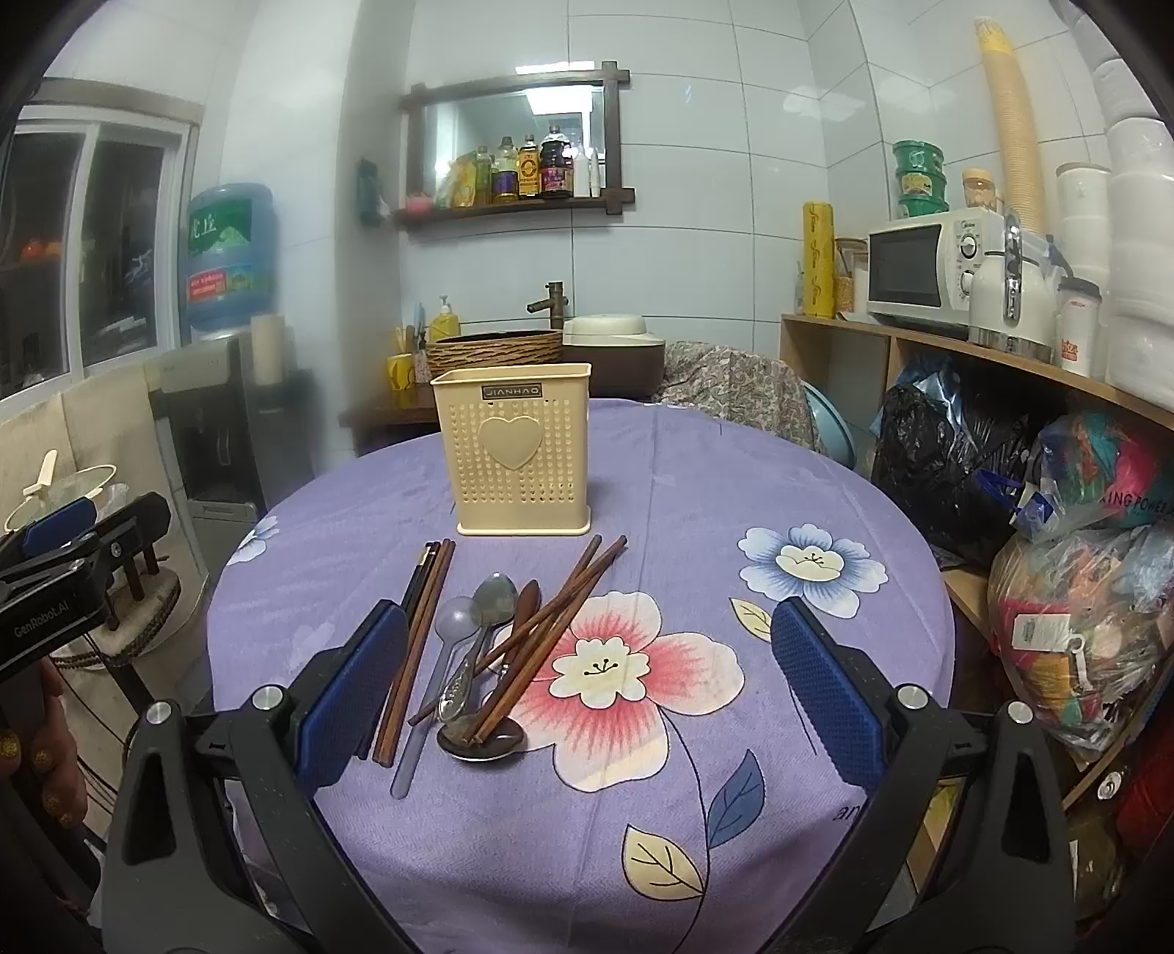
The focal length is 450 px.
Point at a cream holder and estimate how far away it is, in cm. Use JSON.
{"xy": [518, 448], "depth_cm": 40.3}
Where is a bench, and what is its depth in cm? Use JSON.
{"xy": [844, 470], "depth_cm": 55.3}
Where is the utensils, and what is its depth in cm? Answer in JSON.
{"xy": [501, 649], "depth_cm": 28.0}
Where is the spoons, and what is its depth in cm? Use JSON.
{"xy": [470, 624], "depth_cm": 30.1}
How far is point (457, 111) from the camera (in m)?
1.131
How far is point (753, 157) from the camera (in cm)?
116.8
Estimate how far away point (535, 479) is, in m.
0.417
